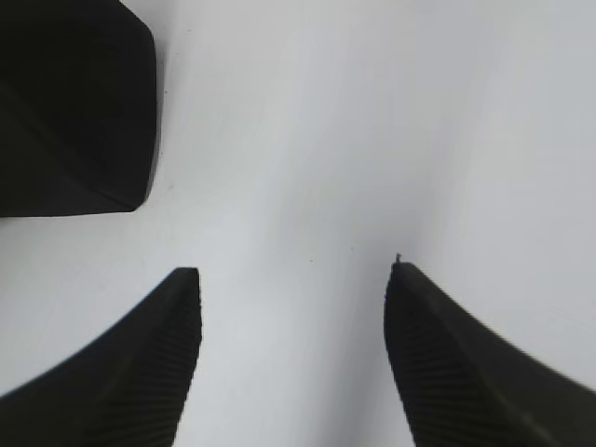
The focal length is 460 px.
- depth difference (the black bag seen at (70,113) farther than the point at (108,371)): 203 millimetres
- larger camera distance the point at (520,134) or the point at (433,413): the point at (520,134)
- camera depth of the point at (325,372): 395 millimetres
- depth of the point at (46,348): 391 millimetres
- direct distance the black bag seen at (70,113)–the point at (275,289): 211 millimetres
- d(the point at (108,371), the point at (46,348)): 379 millimetres
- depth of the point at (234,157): 401 millimetres
